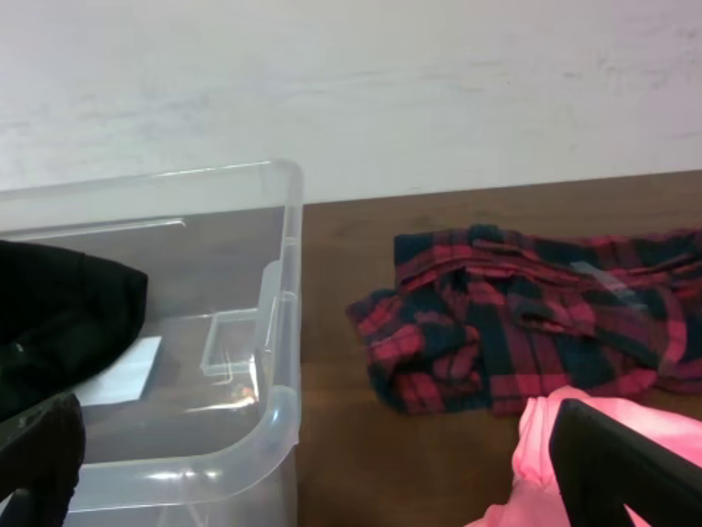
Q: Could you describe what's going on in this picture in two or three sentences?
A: A clear plastic bin holding a dark piece of fabric and a white rectangular item sits on a brown surface. To its right lie a crumpled plaid cloth and a bright pink cloth, with a pale wall behind. Dark gripper fingers show at the lower left and lower right edges.
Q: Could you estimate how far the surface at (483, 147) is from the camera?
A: 60.6 cm
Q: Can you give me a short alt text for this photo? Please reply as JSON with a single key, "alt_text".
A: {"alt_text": "Clear plastic bin with dark fabric inside, next to crumpled cloths on a brown surface, seen from a gripper camera"}
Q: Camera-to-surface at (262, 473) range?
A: 15.4 cm
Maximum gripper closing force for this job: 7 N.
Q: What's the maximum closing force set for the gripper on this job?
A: The maximum gripper closing force is 7 N.
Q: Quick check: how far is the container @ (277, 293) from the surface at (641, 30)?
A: 56.2 cm
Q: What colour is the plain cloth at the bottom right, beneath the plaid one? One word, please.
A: Pink
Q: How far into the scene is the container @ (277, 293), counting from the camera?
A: 22.0 cm
